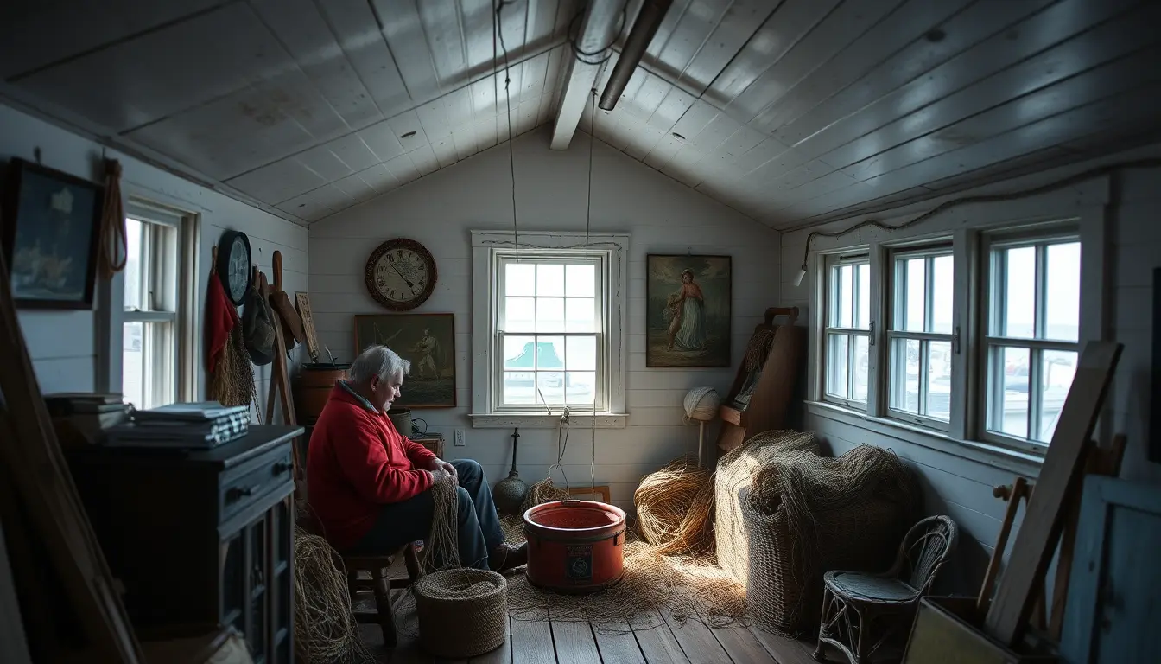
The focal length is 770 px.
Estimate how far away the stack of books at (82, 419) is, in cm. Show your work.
Endpoints: (46, 405), (131, 405)
Actual size ≈ 21.9 cm
Apparent size = 131 − 46 = 85 px
Depth = focal length × actual size ÷ apparent size = 770 × 21.9 ÷ 85 = 198.4 cm
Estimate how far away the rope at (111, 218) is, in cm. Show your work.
Endpoints: (113, 158), (113, 275)
Actual size ≈ 37.9 cm
Apparent size = 275 − 158 = 117 px
Depth = focal length × actual size ÷ apparent size = 770 × 37.9 ÷ 117 = 249.4 cm
